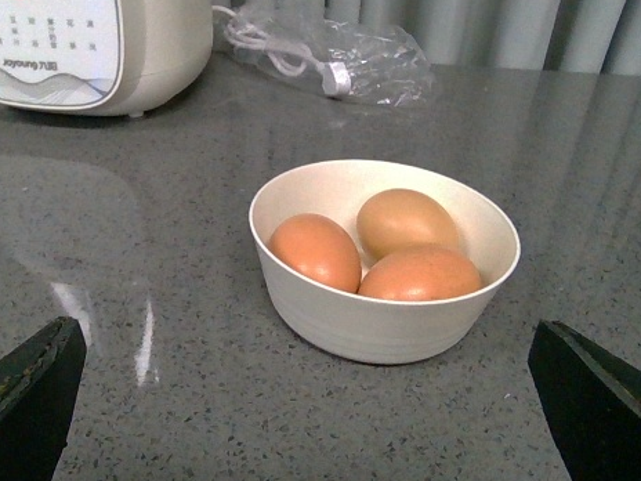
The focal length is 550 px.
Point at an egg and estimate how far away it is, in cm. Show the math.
Position in the image: (308, 242)
Endpoints: (278, 227), (361, 269)
Apparent size = √((361 - 278)² + (269 - 227)²) = 93 px
True size ≈ 4.2 cm
Distance = focal length · true size / apparent size = 550 · 4.2 / 93 = 24.8 cm
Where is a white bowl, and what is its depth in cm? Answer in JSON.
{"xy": [357, 328], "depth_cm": 21.5}
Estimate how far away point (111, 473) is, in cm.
19.1
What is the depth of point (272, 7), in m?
0.615
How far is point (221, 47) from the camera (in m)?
0.655
